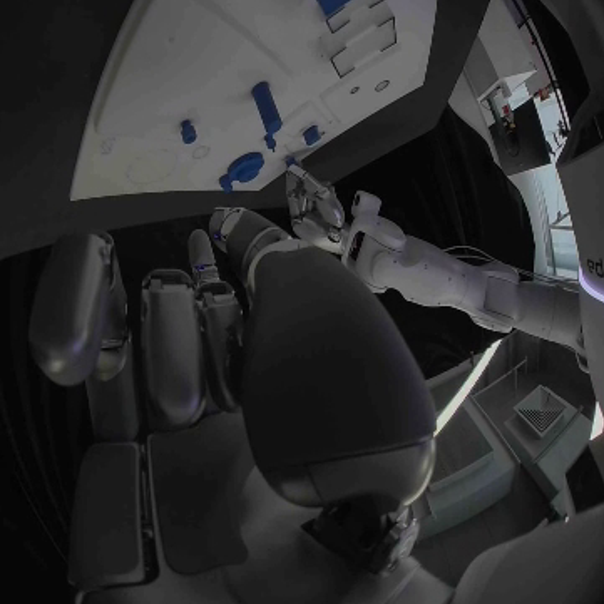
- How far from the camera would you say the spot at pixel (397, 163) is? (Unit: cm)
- approximately 123.2 centimeters
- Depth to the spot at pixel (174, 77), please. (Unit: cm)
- approximately 10.3 centimeters
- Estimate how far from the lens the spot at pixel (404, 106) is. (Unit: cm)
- approximately 37.6 centimeters
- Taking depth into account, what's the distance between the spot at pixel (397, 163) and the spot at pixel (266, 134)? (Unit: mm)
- approximately 1263 millimeters
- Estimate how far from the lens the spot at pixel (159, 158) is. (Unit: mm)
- approximately 189 millimeters
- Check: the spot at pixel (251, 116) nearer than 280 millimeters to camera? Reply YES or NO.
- YES
